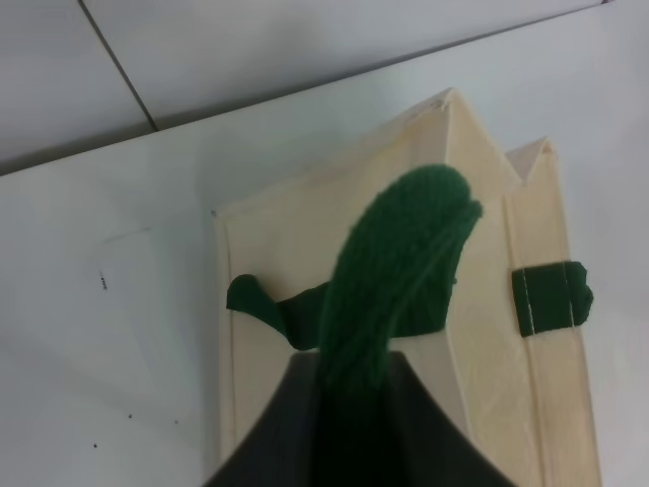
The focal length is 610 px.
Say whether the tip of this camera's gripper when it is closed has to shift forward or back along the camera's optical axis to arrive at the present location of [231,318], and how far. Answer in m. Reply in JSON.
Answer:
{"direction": "forward", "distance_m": 0.335}

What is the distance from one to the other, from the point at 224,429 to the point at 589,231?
1.028 ft

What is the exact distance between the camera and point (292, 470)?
0.266 ft

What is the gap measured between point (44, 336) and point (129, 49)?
21.6cm

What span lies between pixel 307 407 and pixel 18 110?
0.40 m

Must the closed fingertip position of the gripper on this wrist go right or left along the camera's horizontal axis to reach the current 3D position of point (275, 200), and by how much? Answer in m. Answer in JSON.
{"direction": "left", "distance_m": 0.044}

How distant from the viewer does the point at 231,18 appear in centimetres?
39.5

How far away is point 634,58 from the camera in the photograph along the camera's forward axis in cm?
51.5

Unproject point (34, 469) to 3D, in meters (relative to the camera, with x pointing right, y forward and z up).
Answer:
(-0.206, 0.434, -0.155)

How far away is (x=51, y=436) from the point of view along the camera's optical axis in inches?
17.29

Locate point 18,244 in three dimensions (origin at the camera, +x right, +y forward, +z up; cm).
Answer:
(-23.4, 46.7, 0.2)

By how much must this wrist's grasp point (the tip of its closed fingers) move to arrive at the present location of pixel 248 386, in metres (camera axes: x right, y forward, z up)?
(-0.062, 0.323, -0.071)

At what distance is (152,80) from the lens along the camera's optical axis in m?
0.43

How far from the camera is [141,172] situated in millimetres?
481

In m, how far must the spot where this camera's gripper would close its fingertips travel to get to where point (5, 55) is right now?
0.34

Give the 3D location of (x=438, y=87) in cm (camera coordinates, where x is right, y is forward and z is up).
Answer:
(8.9, 50.4, 13.0)

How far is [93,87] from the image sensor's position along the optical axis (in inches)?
16.54

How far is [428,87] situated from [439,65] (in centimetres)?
2.2

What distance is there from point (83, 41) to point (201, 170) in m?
0.14

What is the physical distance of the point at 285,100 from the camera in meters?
0.50

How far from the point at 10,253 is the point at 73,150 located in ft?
0.30

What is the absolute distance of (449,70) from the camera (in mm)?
508
